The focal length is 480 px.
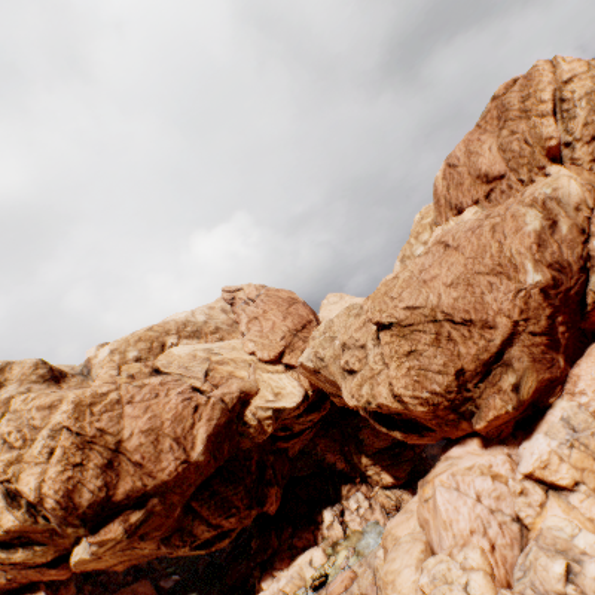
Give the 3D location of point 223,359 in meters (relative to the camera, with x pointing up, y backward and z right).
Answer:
(-8.09, -61.74, -8.99)

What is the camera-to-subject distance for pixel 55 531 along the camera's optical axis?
64.5m

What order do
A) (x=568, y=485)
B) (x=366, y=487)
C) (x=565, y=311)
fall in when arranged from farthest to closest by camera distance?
(x=366, y=487) > (x=565, y=311) > (x=568, y=485)

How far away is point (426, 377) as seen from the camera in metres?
34.9

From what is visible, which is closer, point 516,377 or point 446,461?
point 516,377

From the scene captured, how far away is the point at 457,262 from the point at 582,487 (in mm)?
18605

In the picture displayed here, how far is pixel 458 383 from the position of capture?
3445 centimetres

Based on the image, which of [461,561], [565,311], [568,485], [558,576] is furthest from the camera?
[565,311]

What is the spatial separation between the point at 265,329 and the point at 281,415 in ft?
40.7

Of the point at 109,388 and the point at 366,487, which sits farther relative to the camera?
the point at 366,487

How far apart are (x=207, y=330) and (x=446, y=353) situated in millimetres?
42263

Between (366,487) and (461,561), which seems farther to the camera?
(366,487)

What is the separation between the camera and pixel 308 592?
2247 inches

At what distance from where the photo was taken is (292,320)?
6630 cm

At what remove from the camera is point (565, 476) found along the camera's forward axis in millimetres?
31266

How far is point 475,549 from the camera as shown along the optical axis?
28523mm

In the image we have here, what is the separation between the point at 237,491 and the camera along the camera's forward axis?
58289 millimetres

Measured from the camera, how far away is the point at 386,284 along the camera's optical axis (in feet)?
129

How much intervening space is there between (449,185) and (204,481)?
145ft

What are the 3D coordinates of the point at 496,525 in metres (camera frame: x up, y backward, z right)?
(-16.23, -31.27, 14.08)

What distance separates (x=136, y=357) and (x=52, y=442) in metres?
16.3

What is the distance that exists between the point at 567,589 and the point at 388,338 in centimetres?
2023

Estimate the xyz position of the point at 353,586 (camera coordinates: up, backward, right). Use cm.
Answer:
(-3312, -5194, 647)
